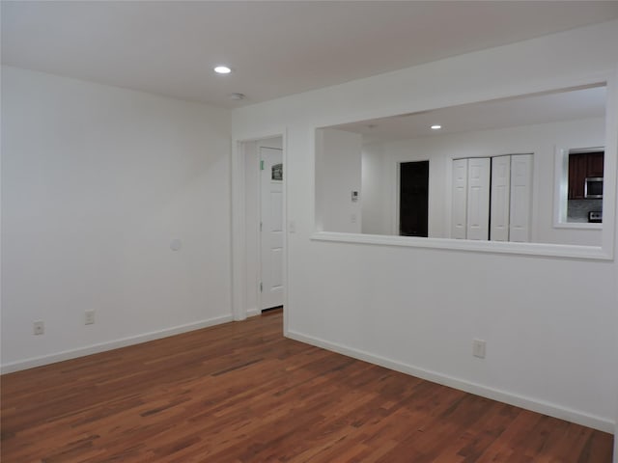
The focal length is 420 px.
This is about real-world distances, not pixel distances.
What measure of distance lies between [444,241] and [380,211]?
400 cm

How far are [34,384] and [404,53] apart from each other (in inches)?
146

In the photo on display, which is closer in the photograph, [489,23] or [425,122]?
[489,23]

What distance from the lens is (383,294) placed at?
361 centimetres

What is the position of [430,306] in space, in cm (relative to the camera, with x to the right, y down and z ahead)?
(95, 59, 331)

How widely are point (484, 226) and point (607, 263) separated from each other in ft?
12.0

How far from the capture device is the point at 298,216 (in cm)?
423

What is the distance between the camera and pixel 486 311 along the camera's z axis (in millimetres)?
3006

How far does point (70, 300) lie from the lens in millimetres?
3727

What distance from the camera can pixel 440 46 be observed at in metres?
2.87

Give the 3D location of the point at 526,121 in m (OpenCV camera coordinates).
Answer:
(2.65, -1.35, 5.14)

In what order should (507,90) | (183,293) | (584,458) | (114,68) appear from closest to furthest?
(584,458) < (507,90) < (114,68) < (183,293)

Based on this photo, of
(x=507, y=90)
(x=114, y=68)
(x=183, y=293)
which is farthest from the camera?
(x=183, y=293)

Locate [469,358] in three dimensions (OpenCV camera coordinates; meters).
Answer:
(1.18, 0.93, 3.09)

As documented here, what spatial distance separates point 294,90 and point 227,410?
2.82 m

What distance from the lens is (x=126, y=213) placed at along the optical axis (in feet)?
13.3

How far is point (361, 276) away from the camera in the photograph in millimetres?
3762

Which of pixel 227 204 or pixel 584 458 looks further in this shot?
pixel 227 204

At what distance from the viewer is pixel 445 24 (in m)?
2.52

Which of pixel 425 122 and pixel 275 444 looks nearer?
pixel 275 444

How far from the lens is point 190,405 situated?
2.88 metres

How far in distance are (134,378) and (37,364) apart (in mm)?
935

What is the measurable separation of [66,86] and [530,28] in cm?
360
